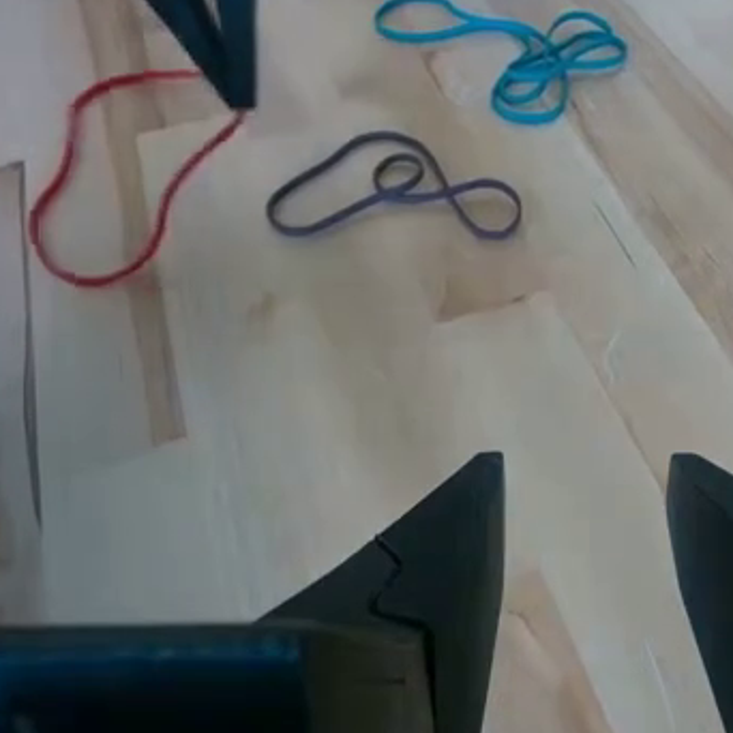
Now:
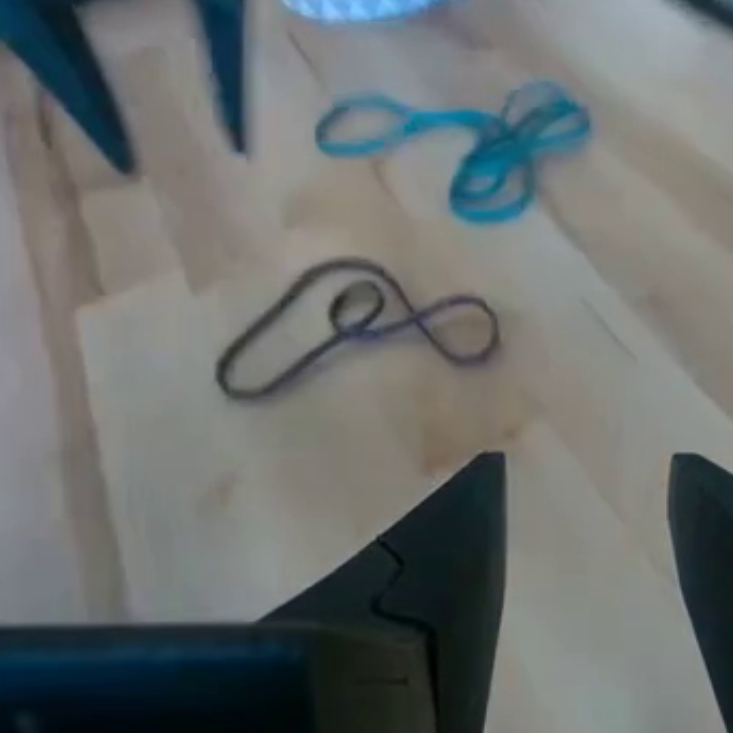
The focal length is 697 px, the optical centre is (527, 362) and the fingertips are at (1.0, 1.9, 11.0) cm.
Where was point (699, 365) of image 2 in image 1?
[690, 278]
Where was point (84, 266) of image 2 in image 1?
[147, 96]
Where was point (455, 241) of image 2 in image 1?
[491, 134]
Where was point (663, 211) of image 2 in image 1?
[676, 144]
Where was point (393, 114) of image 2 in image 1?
[449, 13]
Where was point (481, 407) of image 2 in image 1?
[496, 274]
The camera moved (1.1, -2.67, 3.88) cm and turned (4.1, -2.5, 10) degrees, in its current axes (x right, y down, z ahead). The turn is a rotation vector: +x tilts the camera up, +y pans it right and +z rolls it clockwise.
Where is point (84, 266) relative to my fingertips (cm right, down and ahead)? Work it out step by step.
Match in image 1: (147, 96)
Lens distortion: small
Corrected for the turn = (147, 96) rotated by (-4.1, 2.5, -10) degrees = (159, 221)
Shift in x = 159 - 84 = 75 px
Pixels from centre = 159 - 527 = -368 px
Depth = (focal length · move right - pixels from centre · move ahead) / shift = (697 · 1.1 - (-368) · 3.88) / 75 = (766.7 - (-1427.84)) / 75 = 2194.54 / 75 = 29.3 cm
Right of the camera ≈ -18.8 cm
Down from the camera ≈ -4.1 cm
From the fingertips = (right, down, depth) - fingertips = (-18.8, -4.1, 29.3) - (1.0, 1.9, 11.0) = (-19.8, -6.0, 18.3) cm
Between the fingers? no
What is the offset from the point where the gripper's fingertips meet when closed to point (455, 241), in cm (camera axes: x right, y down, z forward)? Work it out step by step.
Match in image 1: (491, 134)
Lens distortion: small
Corrected for the turn = (491, 134) rotated by (-4.1, 2.5, -10) degrees = (488, 195)
Shift in y = 195 - 241 = -46 px
Pixels from centre = 195 - 362 = -167 px
Depth = (focal length · move down - pixels from centre · move ahead) / shift = (697 · (-2.67) - (-167) · 3.88) / (-46) = (-1860.99 - (-647.96)) / (-46) = -1213.03 / (-46) = 26.4 cm
Right of the camera = (x - centre x) · depth / focal length = (455 - 527) · 26.4 / 697 = -2.7 cm
Down from the camera = (y - centre y) · depth / focal length = (241 - 362) · 26.4 / 697 = -4.6 cm
From the fingertips = (right, down, depth) - fingertips = (-2.7, -4.6, 26.4) - (1.0, 1.9, 11.0) = (-3.7, -6.5, 15.4) cm
Between the fingers? no
